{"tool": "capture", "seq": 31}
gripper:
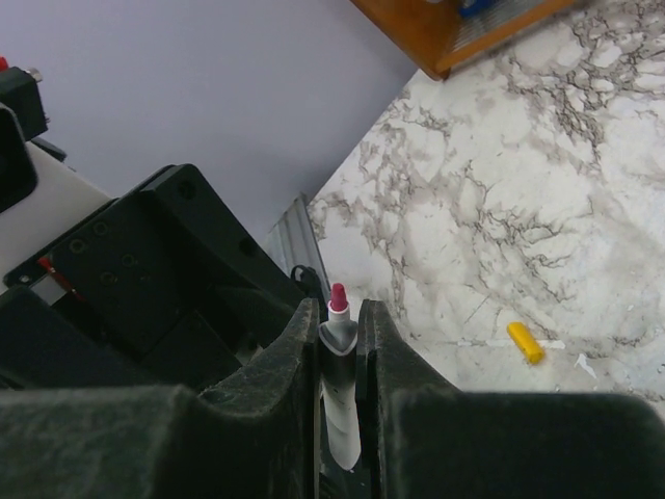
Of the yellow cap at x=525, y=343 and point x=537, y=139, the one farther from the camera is point x=537, y=139.
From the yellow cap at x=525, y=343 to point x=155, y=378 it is 235 millimeters.
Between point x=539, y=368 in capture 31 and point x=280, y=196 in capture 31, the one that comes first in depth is point x=539, y=368 in capture 31.
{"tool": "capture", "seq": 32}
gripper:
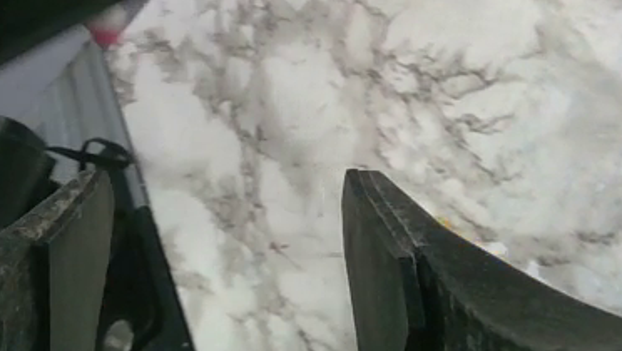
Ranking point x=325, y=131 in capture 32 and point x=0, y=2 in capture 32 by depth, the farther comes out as point x=325, y=131 in capture 32.
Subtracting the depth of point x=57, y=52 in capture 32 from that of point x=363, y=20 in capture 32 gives -286 millimeters.
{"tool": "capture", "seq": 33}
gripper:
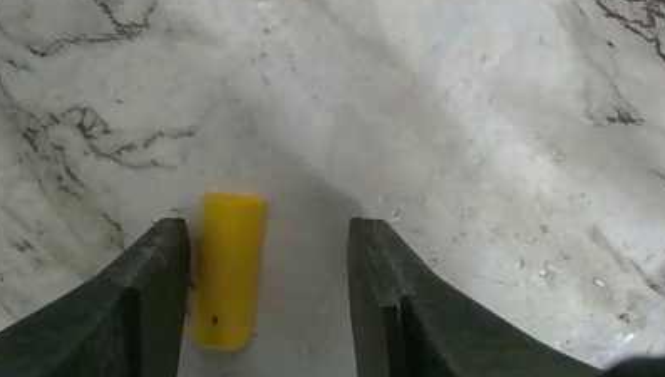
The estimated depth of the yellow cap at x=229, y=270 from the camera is 152 millimeters.
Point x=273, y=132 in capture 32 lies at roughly 463 millimeters from the camera.
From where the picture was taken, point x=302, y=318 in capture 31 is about 121 millimeters away.
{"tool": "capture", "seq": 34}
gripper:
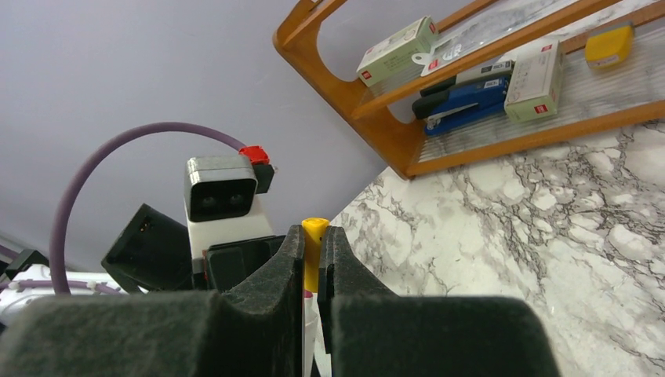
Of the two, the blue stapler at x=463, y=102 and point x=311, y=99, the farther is point x=311, y=99.
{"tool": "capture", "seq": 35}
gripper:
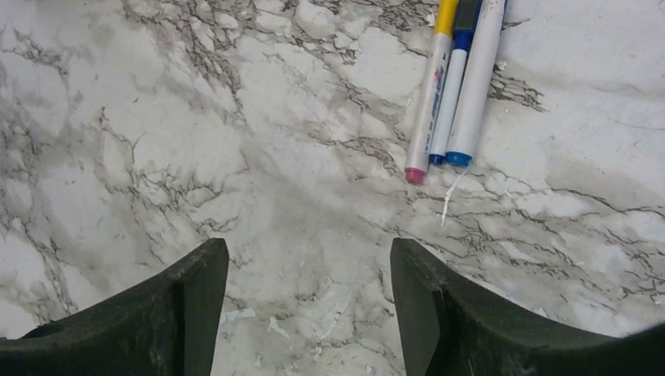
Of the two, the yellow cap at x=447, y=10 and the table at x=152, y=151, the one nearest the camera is the yellow cap.
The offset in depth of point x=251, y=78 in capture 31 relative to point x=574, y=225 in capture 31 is 326 millimeters.
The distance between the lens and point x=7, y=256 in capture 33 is 151 millimeters.
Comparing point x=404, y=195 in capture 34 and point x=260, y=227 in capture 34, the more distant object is point x=404, y=195 in capture 34.
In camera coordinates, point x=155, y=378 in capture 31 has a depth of 165 millimeters.
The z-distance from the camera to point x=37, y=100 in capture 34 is 515 millimeters.
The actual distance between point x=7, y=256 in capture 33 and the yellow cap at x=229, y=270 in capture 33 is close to 47 millimeters.
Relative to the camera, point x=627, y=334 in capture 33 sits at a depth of 165 millimeters.
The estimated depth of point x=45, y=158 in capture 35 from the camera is 384 millimeters.
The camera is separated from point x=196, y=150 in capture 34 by 598 millimeters.
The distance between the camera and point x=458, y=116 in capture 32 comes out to 368 millimeters.
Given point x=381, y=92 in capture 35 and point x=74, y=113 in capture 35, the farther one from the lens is point x=74, y=113 in capture 35.
